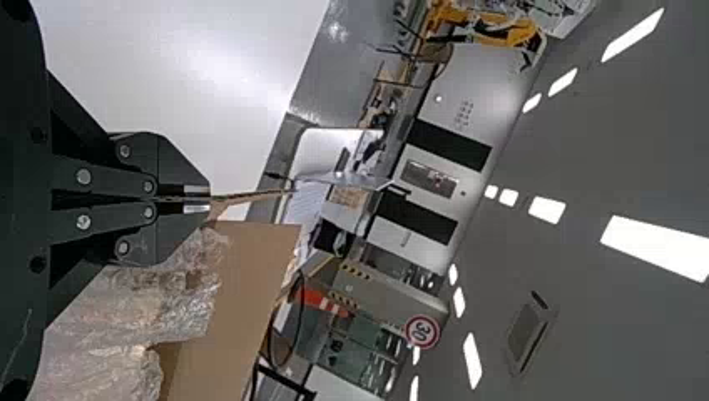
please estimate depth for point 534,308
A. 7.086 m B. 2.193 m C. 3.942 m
C.
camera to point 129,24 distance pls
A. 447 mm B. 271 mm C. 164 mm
B.
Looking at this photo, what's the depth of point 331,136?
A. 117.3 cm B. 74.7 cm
A.
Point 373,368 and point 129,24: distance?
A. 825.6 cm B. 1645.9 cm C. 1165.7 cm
C.
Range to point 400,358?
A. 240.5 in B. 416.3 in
B.
